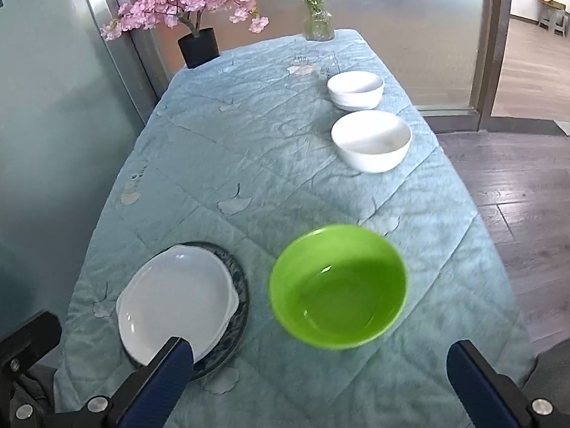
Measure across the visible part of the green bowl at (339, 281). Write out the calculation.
Actual size ≈ 12.6 cm
Edge pixels: (269, 287), (407, 287)
Apparent size = 407 - 269 = 138 px
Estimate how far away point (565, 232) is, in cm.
87.5
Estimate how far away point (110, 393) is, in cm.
27.0
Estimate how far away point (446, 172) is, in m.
0.400
